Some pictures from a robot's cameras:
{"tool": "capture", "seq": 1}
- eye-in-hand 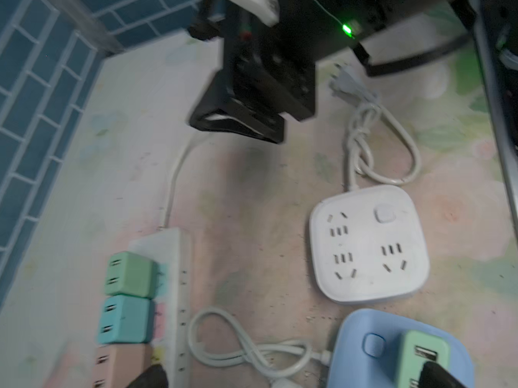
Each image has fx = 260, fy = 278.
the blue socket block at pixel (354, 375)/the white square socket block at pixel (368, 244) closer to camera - The blue socket block
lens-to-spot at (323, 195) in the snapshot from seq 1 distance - 11.7 inches
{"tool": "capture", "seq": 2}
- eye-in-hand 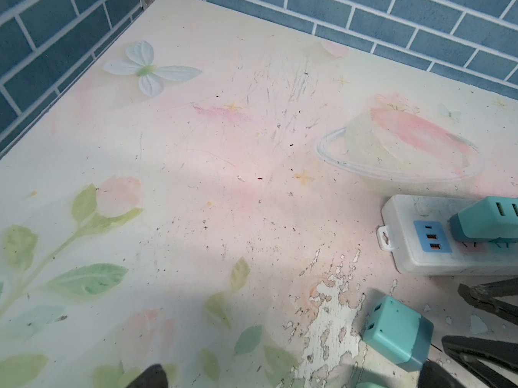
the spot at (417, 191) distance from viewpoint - 12.6 inches
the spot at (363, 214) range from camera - 11.5 inches
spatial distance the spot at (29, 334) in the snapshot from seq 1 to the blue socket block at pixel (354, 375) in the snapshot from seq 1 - 19.1 inches
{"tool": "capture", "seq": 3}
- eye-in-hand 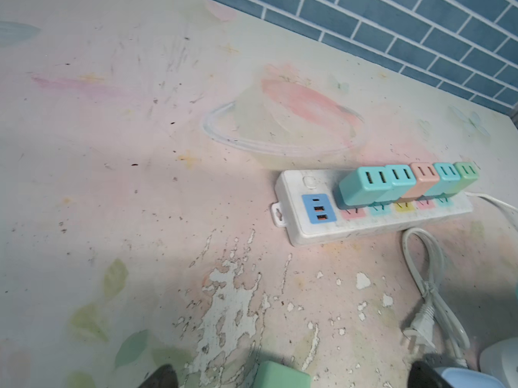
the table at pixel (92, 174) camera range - 10.6 inches
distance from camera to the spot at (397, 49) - 23.3 inches
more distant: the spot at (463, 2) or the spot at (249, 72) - The spot at (463, 2)
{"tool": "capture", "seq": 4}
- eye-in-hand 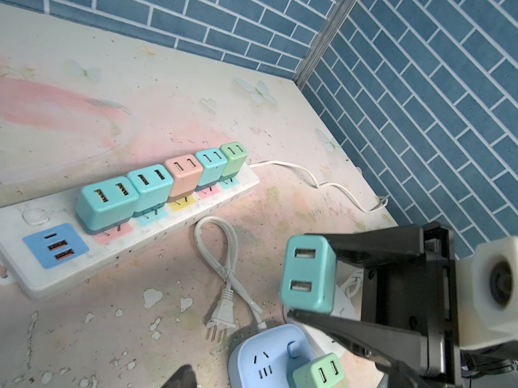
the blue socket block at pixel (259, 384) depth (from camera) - 9.7 inches
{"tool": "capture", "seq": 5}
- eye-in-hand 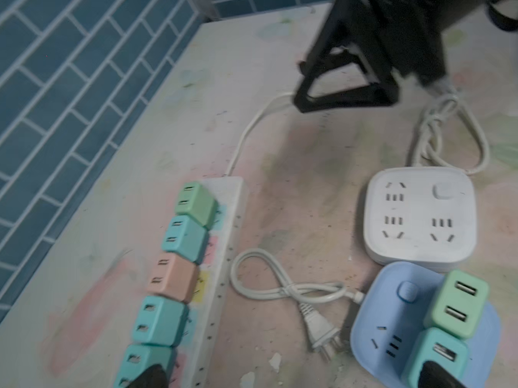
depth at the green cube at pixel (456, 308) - 5.9 inches
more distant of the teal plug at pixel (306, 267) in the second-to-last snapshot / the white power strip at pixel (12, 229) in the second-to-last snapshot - The white power strip
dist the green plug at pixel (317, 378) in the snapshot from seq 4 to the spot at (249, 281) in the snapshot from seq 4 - 5.9 inches
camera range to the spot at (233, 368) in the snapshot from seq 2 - 7.7 inches
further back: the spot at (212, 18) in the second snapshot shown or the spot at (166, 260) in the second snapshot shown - The spot at (212, 18) in the second snapshot shown
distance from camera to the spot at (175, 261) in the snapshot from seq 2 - 9.6 inches
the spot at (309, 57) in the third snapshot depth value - 19.8 inches
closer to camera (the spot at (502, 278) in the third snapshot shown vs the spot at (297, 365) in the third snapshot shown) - The spot at (297, 365) in the third snapshot shown
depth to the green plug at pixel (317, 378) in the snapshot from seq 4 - 9.1 inches
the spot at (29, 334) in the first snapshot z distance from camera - 16.4 inches
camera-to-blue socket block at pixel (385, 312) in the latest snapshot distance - 8.1 inches
